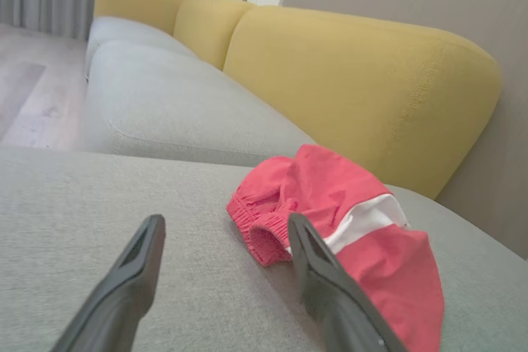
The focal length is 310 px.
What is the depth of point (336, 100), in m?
0.841
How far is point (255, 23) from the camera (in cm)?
132.3
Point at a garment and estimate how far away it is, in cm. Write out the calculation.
Pixel: (326, 180)
Endpoints: (246, 175), (443, 298)
Size in pixels = √((443 - 246)² + (298 - 175)²) = 232 px
Real size ≈ 19.6 cm
Depth = focal length · real size / size in pixels = 310 · 19.6 / 232 = 26.2 cm
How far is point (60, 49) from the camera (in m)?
2.471
